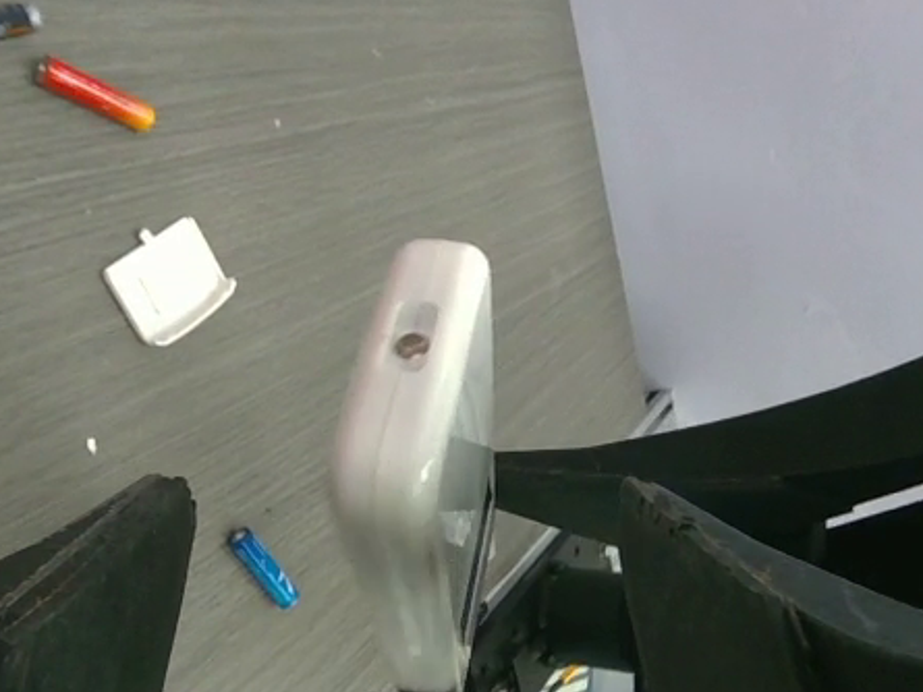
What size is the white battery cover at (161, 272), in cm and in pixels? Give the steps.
Physical span ≈ 4.0 cm
Opposite edges: (141, 240), (197, 327)
Span in pixels = √((197 − 141)² + (327 − 240)²) = 103 px
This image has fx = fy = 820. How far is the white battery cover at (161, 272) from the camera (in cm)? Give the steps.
Depth = focal length × physical span ÷ span in pixels = 820 × 4.0 ÷ 103 = 31.8 cm
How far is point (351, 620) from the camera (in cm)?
39.6
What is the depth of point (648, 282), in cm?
72.8
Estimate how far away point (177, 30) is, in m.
0.33
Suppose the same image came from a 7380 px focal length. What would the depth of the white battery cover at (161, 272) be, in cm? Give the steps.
Depth = focal length × physical span ÷ span in pixels = 7380 × 4.0 ÷ 103 = 286.6 cm
